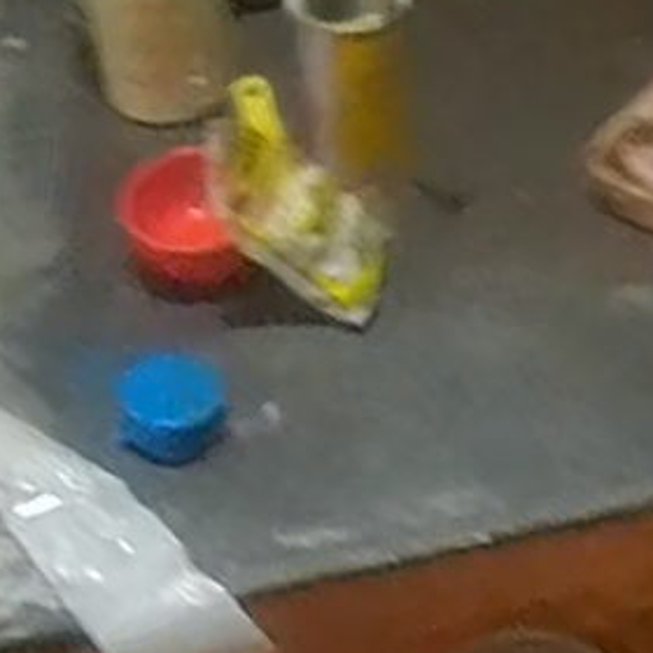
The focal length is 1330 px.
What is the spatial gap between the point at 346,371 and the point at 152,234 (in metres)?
0.16

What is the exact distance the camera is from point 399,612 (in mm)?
1312

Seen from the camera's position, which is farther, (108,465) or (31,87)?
(31,87)

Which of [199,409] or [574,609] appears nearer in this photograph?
[199,409]

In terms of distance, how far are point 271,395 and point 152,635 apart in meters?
0.15

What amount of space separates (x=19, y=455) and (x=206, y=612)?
0.14m

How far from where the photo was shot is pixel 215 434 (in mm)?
755

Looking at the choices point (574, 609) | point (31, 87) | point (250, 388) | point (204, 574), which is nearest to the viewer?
point (204, 574)

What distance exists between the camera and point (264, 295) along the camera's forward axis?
0.85m

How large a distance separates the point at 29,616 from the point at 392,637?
707 millimetres

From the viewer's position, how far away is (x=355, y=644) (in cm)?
134.2

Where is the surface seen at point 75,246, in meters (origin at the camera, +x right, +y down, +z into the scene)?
(-0.162, -0.053, 0.863)

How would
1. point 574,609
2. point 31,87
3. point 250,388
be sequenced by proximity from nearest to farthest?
point 250,388 < point 31,87 < point 574,609

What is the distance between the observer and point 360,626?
1341 mm

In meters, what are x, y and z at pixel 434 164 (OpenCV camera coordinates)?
(0.093, -0.139, 1.130)

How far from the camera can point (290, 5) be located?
2.624 ft

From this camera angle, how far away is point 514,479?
0.75 metres

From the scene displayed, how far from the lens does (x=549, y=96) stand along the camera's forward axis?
1.17 m

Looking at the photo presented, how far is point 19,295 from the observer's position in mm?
843

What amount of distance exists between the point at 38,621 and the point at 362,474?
0.18 m

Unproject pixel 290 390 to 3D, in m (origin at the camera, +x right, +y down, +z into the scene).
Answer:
(-0.020, 0.036, 0.770)

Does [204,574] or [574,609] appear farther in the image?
[574,609]

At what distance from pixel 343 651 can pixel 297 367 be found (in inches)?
25.05
